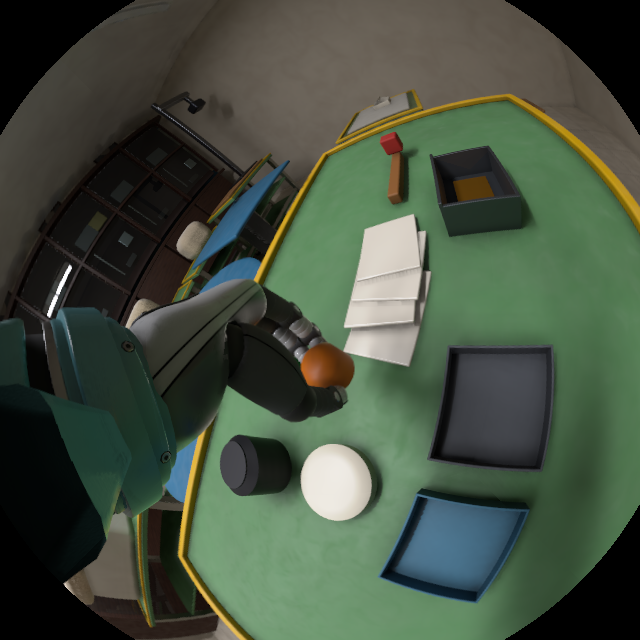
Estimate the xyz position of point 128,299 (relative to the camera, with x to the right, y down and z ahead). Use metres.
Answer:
(-2.936, -0.314, 2.514)

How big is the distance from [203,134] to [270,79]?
5.938 ft

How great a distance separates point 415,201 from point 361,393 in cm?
30.1

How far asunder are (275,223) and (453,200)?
2.487 meters

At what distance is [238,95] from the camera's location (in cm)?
204.4

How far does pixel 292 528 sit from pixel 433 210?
469 millimetres

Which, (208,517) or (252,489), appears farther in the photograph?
(208,517)

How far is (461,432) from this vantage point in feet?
0.475

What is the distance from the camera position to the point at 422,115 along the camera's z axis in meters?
0.423

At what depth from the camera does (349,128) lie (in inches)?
46.11

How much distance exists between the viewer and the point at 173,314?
6.2 centimetres

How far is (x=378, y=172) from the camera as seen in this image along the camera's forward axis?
41.2 centimetres

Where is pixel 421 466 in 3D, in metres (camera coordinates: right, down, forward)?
(0.090, 0.130, 0.153)

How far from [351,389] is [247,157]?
4.633 m

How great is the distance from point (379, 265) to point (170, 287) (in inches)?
136.88

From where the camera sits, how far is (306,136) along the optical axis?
2.735m

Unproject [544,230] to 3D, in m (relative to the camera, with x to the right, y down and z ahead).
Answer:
(0.262, -0.104, 0.148)

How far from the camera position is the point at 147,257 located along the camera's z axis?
8.400ft

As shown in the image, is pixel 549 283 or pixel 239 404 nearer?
pixel 549 283

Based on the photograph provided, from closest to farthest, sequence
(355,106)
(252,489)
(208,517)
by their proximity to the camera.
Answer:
(252,489) → (208,517) → (355,106)

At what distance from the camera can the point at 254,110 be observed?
233.0 cm

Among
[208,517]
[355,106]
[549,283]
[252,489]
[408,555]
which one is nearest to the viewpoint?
[408,555]
